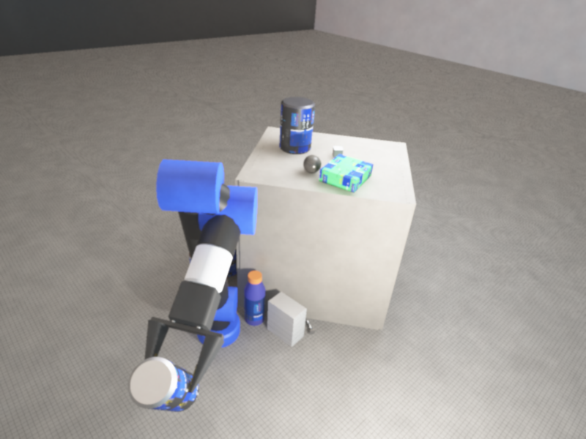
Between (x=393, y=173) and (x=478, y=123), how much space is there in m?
1.636

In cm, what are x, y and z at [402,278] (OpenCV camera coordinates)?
(29.9, 16.1, 110.5)

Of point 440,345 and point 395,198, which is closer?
point 395,198

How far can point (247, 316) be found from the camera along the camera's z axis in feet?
3.031

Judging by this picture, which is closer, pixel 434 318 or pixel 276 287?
pixel 276 287

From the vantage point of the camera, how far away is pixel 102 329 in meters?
0.900

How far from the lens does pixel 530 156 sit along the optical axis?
187.0 centimetres

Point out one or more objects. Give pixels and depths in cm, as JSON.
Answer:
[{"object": "ball", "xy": [312, 164], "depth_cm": 81.2}, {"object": "can", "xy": [161, 385], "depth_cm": 43.9}, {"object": "box", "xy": [346, 173], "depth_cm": 78.6}]

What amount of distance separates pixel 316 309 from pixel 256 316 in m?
0.139

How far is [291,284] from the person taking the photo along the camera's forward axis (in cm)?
91.6

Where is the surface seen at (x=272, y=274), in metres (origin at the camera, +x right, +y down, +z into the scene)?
(-0.047, 0.124, 0.909)

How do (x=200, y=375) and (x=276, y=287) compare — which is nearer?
(x=200, y=375)

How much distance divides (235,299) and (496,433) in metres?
0.562

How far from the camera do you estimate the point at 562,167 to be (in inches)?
70.38

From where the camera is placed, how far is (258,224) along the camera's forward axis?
839 mm

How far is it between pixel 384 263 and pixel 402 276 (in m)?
0.300

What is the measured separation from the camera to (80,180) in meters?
1.441

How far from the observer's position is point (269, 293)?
3.090 feet
